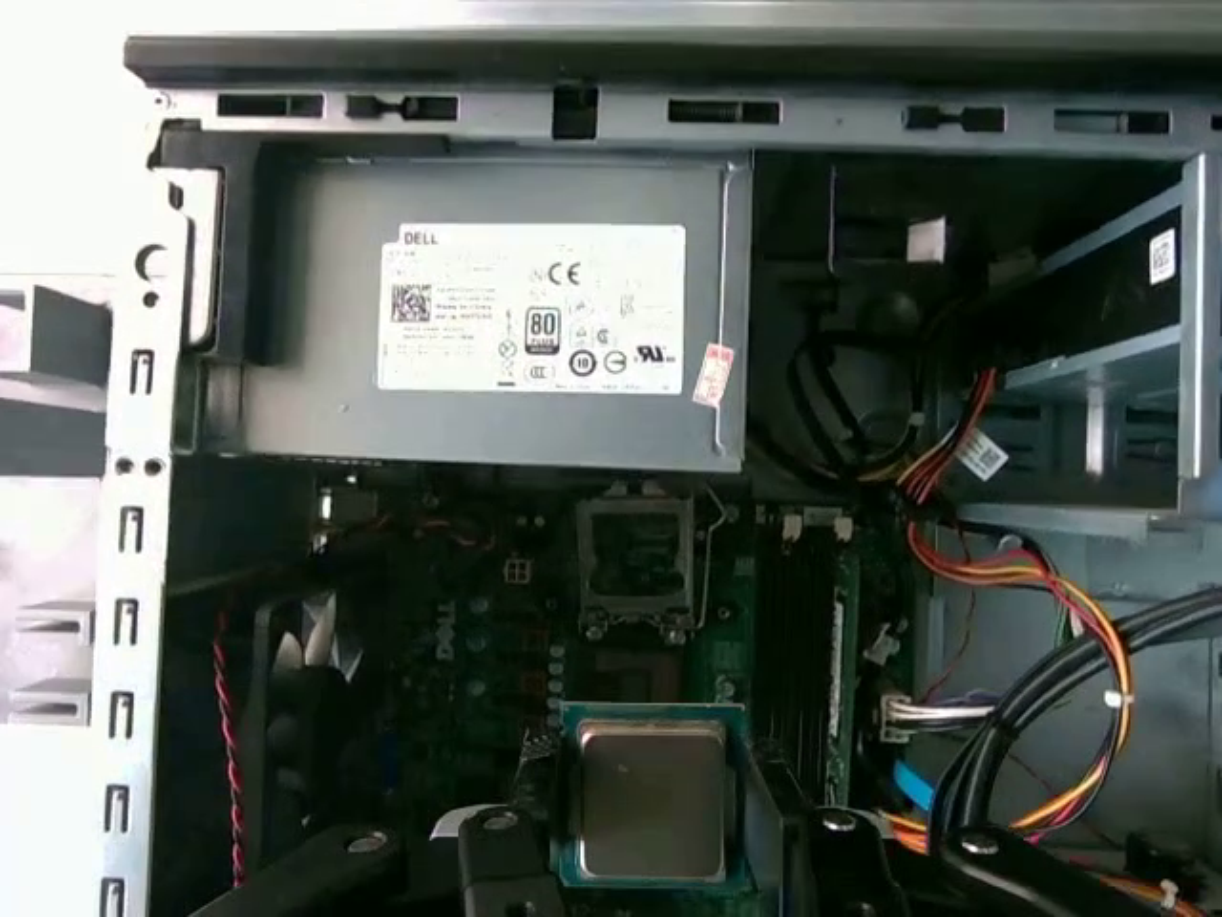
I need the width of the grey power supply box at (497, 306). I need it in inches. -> 3.1 in
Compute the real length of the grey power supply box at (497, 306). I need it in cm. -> 12.2 cm
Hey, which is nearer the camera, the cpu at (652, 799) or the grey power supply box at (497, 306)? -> the cpu
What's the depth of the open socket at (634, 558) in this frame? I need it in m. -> 0.332 m
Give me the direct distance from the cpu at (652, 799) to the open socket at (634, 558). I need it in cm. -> 18.3 cm
